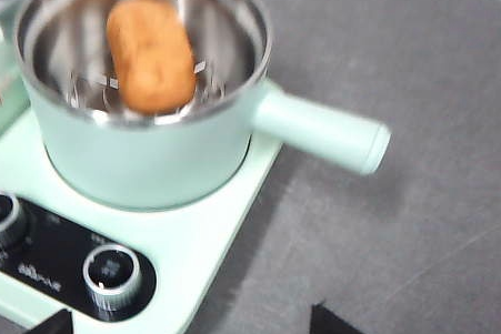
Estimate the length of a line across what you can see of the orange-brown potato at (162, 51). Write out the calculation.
Real size ≈ 5.1 cm
Edges: (113, 63), (190, 45)
Size in pixels = √((190 - 113)² + (63 - 45)²) = 79 px
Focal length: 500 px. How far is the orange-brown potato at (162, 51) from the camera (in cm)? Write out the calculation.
Distance = focal length × real size / size in pixels = 500 × 5.1 / 79 = 32.3 cm
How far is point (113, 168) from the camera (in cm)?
30.1
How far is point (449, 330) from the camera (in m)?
0.357
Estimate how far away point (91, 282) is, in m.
0.286
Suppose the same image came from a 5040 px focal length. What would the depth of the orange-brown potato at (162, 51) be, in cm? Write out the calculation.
Distance = focal length × real size / size in pixels = 5040 × 5.1 / 79 = 325.4 cm
